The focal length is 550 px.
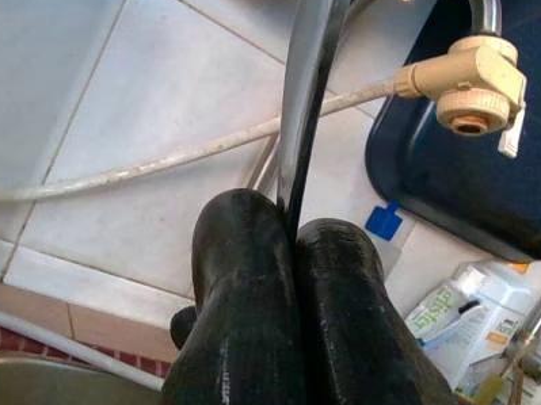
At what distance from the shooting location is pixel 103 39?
1.395 feet

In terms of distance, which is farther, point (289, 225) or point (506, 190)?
point (506, 190)

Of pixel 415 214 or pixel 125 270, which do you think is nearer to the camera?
pixel 125 270

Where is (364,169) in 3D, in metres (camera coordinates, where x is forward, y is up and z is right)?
(0.577, 0.034, 0.098)

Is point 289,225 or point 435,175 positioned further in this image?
point 435,175

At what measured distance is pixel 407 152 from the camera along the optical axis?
1.738ft

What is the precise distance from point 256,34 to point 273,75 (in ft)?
0.129

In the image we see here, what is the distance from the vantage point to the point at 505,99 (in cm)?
33.2

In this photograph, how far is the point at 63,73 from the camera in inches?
16.43

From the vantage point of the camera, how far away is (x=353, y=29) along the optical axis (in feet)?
1.725

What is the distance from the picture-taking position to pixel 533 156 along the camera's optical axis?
0.549 metres

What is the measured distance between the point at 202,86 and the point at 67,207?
0.508ft

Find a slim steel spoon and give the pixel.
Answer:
[316, 45]

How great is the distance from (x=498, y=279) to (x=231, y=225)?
23.79 inches

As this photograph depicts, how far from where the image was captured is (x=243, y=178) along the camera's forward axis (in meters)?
0.507

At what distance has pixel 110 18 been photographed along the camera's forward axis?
424 millimetres

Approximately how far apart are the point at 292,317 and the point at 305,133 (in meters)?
0.036

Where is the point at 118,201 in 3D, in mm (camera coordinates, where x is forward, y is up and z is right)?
(465, 1, -131)
